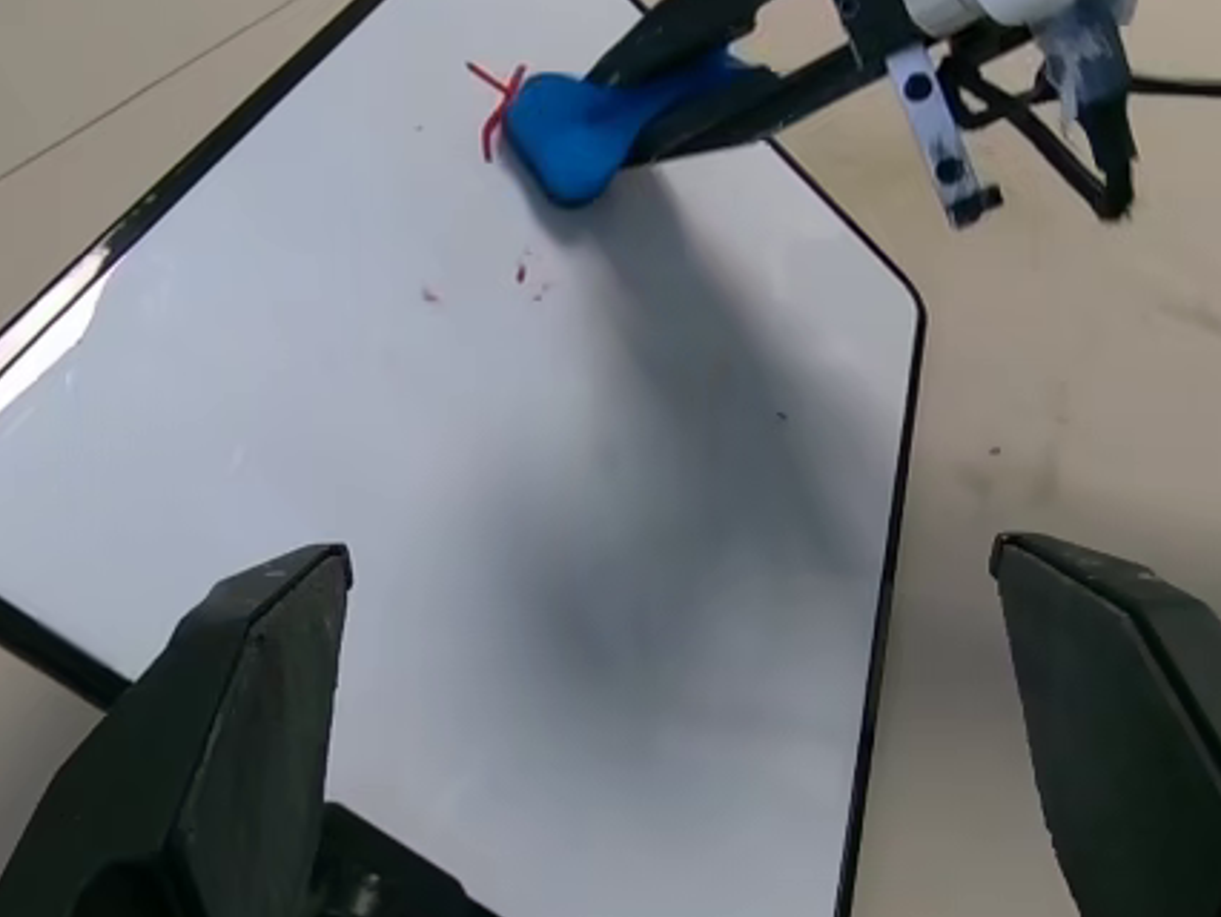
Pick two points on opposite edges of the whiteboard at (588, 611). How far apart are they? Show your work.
True span: about 20.0 cm
Opposite edges: (170, 179), (847, 879)
Span in pixels = sqrt((847 - 170)^2 + (879 - 179)^2) = 974 px
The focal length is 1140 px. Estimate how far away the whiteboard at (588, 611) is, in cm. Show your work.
Depth = focal length * true span / span in pixels = 1140 * 20.0 / 974 = 23.4 cm
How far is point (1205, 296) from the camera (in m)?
0.403
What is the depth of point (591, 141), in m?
0.285
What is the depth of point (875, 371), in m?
0.353
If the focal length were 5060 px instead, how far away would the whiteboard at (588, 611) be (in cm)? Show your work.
Depth = focal length * true span / span in pixels = 5060 * 20.0 / 974 = 103.9 cm
